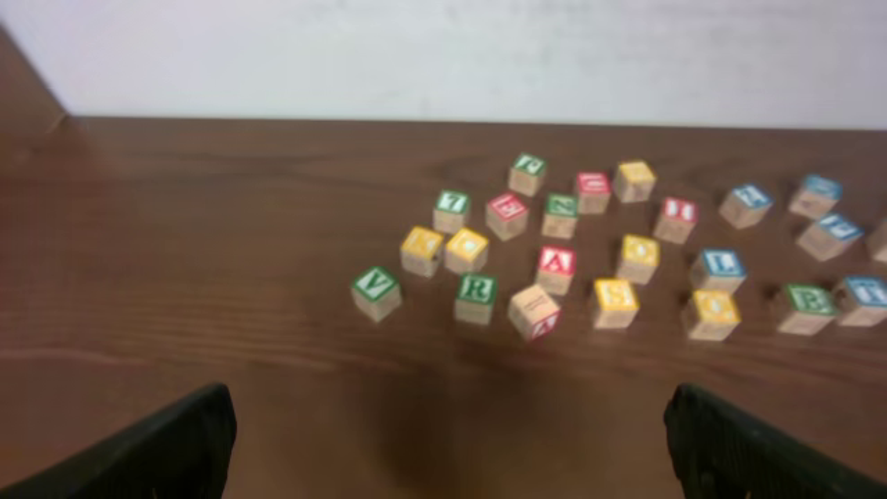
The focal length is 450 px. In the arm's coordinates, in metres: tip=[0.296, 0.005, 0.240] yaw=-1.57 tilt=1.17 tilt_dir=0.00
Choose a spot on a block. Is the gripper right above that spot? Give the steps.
Block: at (374, 289)
Spot straight below the gripper: below the image
Gap right in the image ≈ -0.059 m
Gap up in the image ≈ 0.188 m
Image right, in the arm's axes = (cos(yaw), sin(yaw)) = (cos(-1.57), sin(-1.57)) = (0.001, -1.000)
Image up, in the arm's axes = (-sin(yaw), cos(yaw)) = (1.000, 0.001)
Move = gap right * image right + gap up * image up = -0.059 * (0.001, -1.000) + 0.188 * (1.000, 0.001) = (0.188, 0.059) m
Goal = tip + move = (0.296, 0.005) + (0.188, 0.059) = (0.484, 0.064) m
Distance to move = sqrt(0.188^2 + 0.059^2) = 0.197 m
Lined up (within 0.02 m)? 0.197 >= 0.02, so no
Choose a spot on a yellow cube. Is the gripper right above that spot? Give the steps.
Yellow cube: at (469, 244)
Spot straight below the gripper: below the image
Gap right in the image ≈ 0.022 m
Gap up in the image ≈ 0.237 m
Image right, in the arm's axes = (cos(yaw), sin(yaw)) = (cos(-1.57), sin(-1.57)) = (0.001, -1.000)
Image up, in the arm's axes = (-sin(yaw), cos(yaw)) = (1.000, 0.001)
Move = gap right * image right + gap up * image up = 0.022 * (0.001, -1.000) + 0.237 * (1.000, 0.001) = (0.237, -0.022) m
Goal = tip + move = (0.296, 0.005) + (0.237, -0.022) = (0.533, -0.017) m
Distance to move = sqrt(0.237^2 + (-0.022)^2) = 0.238 m
Lined up (within 0.02 m)? 0.238 >= 0.02, so no
